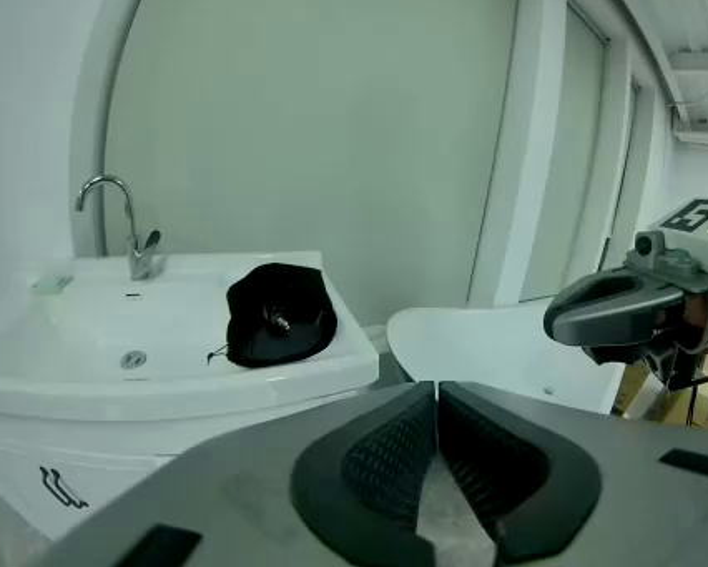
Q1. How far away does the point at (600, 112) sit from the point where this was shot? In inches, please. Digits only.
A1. 38

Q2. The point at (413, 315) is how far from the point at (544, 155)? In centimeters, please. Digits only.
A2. 95

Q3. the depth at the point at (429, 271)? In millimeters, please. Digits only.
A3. 1103

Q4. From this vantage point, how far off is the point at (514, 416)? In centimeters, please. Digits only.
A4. 7

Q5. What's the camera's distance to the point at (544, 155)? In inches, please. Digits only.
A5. 33

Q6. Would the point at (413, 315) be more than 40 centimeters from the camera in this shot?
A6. yes

